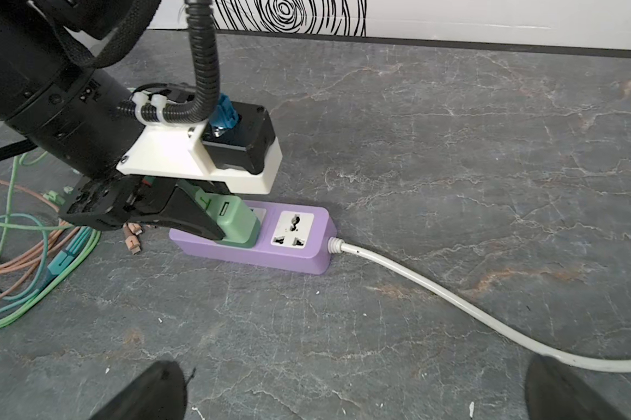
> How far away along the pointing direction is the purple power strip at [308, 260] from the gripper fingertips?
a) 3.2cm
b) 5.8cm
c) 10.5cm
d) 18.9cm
d) 18.9cm
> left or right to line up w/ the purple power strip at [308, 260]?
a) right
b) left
b) left
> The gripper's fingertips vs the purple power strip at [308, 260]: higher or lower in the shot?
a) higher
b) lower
b) lower
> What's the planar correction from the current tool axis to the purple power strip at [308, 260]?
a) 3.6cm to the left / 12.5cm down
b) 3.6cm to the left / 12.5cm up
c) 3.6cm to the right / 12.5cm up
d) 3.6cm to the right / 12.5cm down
a) 3.6cm to the left / 12.5cm down
